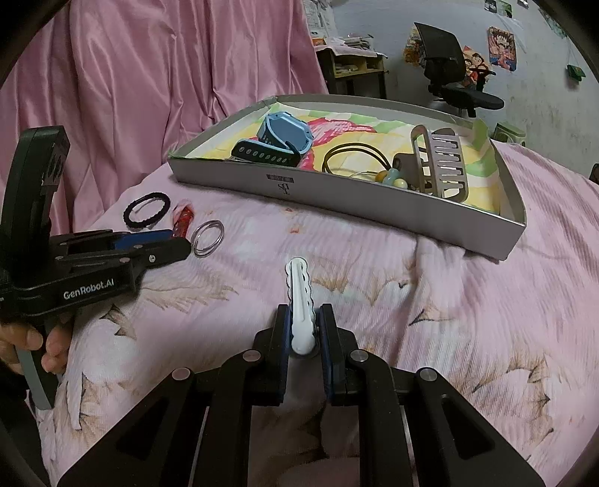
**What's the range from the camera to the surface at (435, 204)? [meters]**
0.118 m

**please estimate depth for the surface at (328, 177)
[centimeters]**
14.1 cm

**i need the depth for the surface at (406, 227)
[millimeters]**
141 mm

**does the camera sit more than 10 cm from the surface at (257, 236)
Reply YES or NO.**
YES

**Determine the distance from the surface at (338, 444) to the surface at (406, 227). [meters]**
0.131 m

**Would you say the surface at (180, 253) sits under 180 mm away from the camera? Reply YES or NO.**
YES

